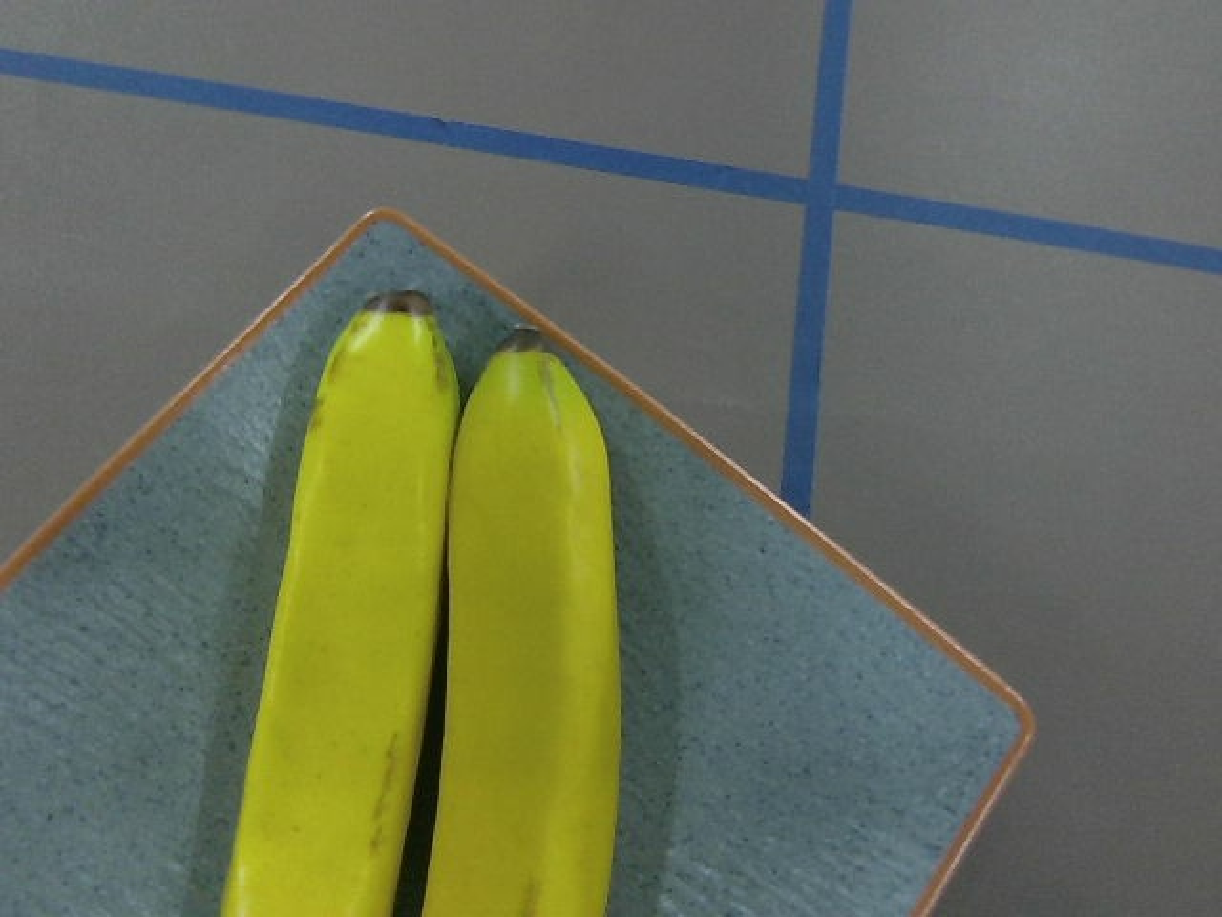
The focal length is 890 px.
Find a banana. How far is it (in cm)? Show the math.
Location: (354, 629)
Endpoints: (280, 597), (436, 625)
Size in the image = √((436 − 280)² + (625 − 597)²) = 158 px
Real size ≈ 3.5 cm
Distance from the camera = focal length × real size / size in the image = 890 × 3.5 / 158 = 19.7 cm
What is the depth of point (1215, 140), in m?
0.33
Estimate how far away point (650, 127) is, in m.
0.32
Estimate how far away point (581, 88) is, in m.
0.32
